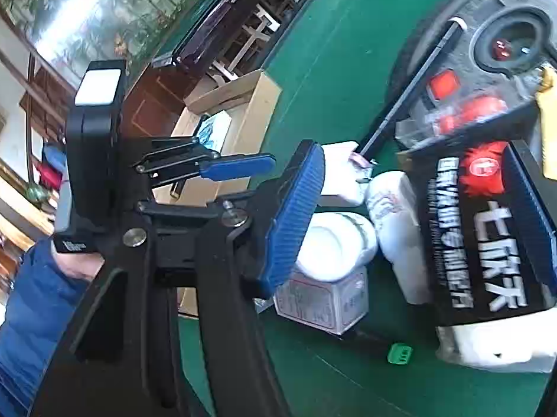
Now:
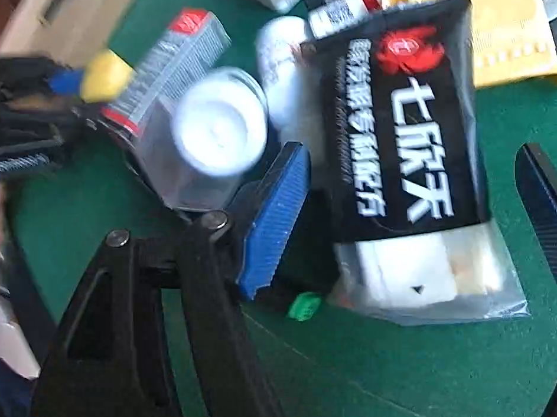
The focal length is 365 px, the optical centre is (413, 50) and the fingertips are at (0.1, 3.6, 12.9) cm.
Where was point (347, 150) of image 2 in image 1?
[441, 262]
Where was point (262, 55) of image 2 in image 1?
[370, 209]
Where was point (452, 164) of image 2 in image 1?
[524, 268]
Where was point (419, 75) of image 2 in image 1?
[497, 197]
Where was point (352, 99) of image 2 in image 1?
[443, 221]
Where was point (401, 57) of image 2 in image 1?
[482, 178]
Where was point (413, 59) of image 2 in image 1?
[491, 180]
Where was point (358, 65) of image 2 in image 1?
[446, 189]
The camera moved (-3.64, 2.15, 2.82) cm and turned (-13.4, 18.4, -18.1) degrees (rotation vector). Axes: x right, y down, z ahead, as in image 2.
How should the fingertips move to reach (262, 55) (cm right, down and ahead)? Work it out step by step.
Same point in image 1: (370, 209)
Lens distortion: large, but it mostly cancels out here
With the camera's turn undone = (370, 209) rotated by (13.4, -18.4, 18.1) degrees = (213, 87)
Disparity in x = 213 - 262 = -49 px
Pixels from centre = 213 - 413 = -200 px
Depth = (focal length · move right - pixels from centre · move ahead) / disparity = (365 · (-3.64) - (-200) · 2.82) / (-49) = (-1328.6 - (-564)) / (-49) = -764.6 / (-49) = 15.6 cm
Right of the camera ≈ -6.9 cm
Down from the camera ≈ 0.2 cm
Offset = (right, down, depth) - fingertips = (-6.9, 0.2, 15.6) - (0.1, 3.6, 12.9) = (-7.0, -3.4, 2.7) cm
Between the fingers? no
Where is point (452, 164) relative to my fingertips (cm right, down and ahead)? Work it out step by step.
Same point in image 1: (524, 268)
Lens distortion: large, but it mostly cancels out here
With the camera's turn undone = (524, 268) rotated by (13.4, -18.4, 18.1) degrees = (348, 166)
Disparity in x = 348 - 452 = -104 px
Pixels from centre = 348 - 413 = -65 px
Depth = (focal length · move right - pixels from centre · move ahead) / disparity = (365 · (-3.64) - (-65) · 2.82) / (-104) = (-1328.6 - (-183.3)) / (-104) = -1145.3 / (-104) = 11.0 cm
Right of the camera = (x - centre x) · depth / focal length = (452 - 413) · 11.0 / 365 = 1.2 cm
Down from the camera = (y - centre y) · depth / focal length = (164 - 50) · 11.0 / 365 = 3.4 cm
Offset = (right, down, depth) - fingertips = (1.2, 3.4, 11.0) - (0.1, 3.6, 12.9) = (1.1, -0.2, -1.9) cm
Between the fingers? yes
